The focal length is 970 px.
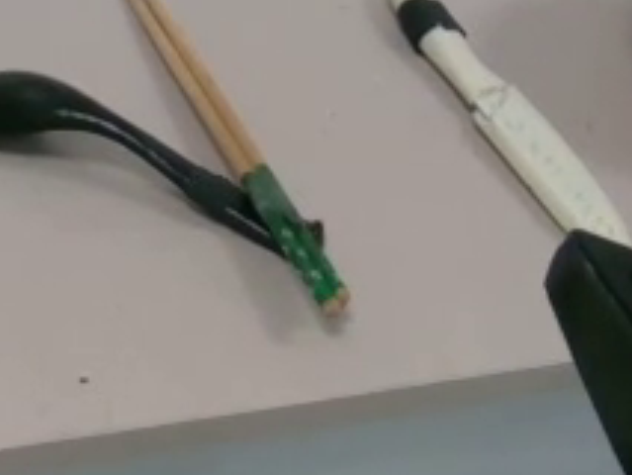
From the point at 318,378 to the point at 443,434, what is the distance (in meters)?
0.07

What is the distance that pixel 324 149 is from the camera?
1.352 feet

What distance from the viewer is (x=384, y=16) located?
49.7 cm

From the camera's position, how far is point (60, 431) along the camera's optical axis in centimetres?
28.8

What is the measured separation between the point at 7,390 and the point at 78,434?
0.03 m

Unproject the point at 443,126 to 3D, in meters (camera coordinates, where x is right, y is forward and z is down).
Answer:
(0.051, 0.435, -0.046)

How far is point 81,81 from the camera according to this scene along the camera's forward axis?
0.42 meters

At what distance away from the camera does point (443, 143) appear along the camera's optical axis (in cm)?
42.5

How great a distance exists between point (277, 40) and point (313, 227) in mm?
144

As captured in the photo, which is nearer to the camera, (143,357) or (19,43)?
(143,357)

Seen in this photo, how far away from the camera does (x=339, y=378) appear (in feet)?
1.06

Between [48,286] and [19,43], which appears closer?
[48,286]

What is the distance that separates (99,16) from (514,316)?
0.24m

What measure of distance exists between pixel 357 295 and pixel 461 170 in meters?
0.09

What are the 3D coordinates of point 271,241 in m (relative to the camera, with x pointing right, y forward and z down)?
(-0.018, 0.357, 0.002)

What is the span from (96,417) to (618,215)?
0.734 ft

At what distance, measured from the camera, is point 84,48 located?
44.4cm

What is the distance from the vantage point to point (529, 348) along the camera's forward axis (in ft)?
1.13

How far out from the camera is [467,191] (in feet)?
1.33

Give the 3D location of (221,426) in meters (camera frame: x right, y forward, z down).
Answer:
(-0.031, 0.304, 0.060)
